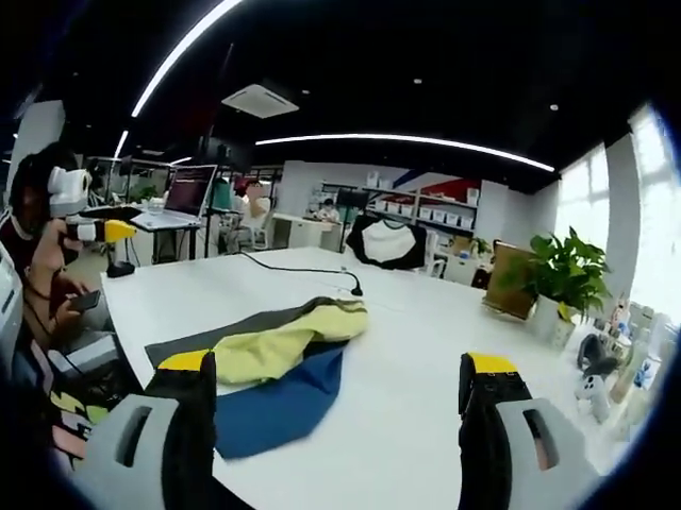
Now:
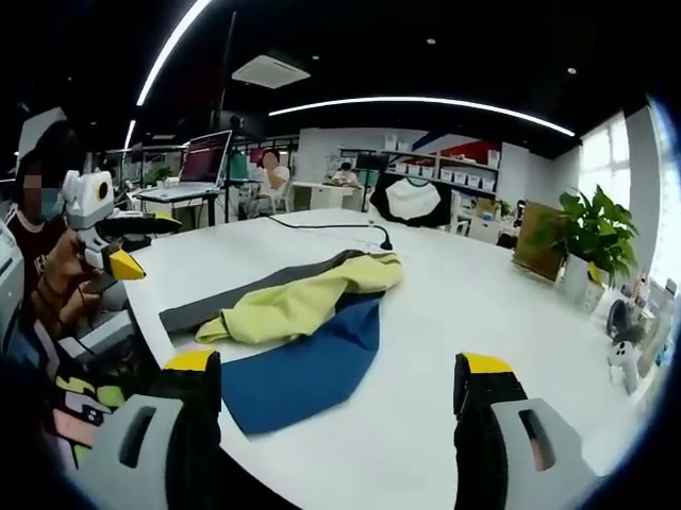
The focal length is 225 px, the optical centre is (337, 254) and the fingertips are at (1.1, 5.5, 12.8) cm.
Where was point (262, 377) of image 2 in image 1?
[237, 412]
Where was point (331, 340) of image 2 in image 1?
[297, 384]
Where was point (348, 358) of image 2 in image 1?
[311, 401]
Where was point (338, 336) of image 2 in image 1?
[304, 381]
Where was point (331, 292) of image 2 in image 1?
[298, 342]
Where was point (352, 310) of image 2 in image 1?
[317, 358]
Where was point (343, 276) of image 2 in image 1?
[309, 328]
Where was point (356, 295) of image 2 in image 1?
[322, 344]
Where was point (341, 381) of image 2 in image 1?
[304, 420]
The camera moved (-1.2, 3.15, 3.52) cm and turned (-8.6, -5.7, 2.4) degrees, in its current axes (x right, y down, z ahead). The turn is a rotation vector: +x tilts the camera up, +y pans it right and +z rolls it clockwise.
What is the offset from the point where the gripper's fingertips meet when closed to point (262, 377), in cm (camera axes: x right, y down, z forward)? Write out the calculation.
In image 1: (237, 412)
Lens distortion: too large to triangulate
Depth by eye ≈ 18.5 cm
Right of the camera ≈ -7.2 cm
Down from the camera ≈ 11.9 cm
Offset = (right, down, depth) − fingertips = (-7.2, 11.9, 18.5) − (1.1, 5.5, 12.8) = (-8.3, 6.4, 5.7) cm
Would the fingertips close on that exact spot? no
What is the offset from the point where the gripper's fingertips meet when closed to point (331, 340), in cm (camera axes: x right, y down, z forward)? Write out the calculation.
In image 1: (297, 384)
Lens distortion: too large to triangulate
Depth by eye ≈ 24.6 cm
Right of the camera ≈ -0.7 cm
Down from the camera ≈ 9.9 cm
Offset = (right, down, depth) − fingertips = (-0.7, 9.9, 24.6) − (1.1, 5.5, 12.8) = (-1.8, 4.4, 11.8) cm
Would the fingertips close on that exact spot? no
